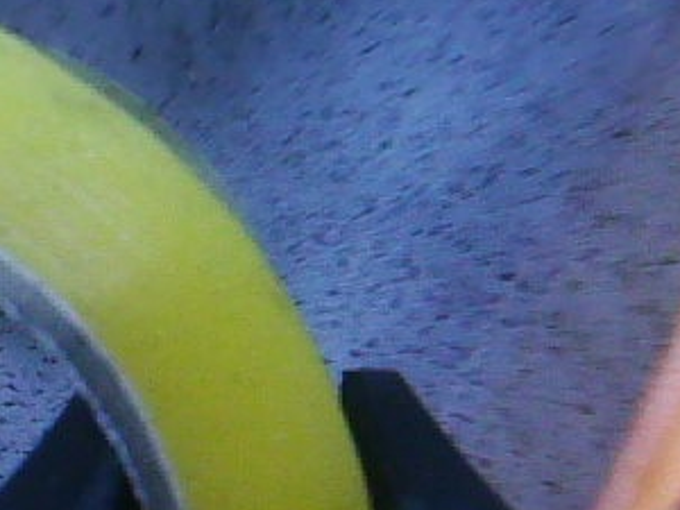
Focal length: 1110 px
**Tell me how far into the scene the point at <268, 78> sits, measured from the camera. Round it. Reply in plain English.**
From the viewpoint of this photo, the point at <268, 78> is 0.25 meters away.

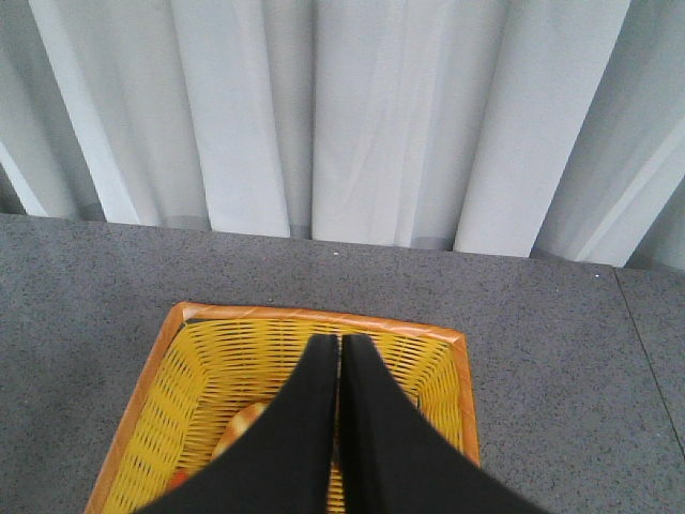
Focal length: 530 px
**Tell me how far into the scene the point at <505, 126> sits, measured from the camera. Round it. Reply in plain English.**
From the viewpoint of this photo, the point at <505, 126> is 0.53 meters away.

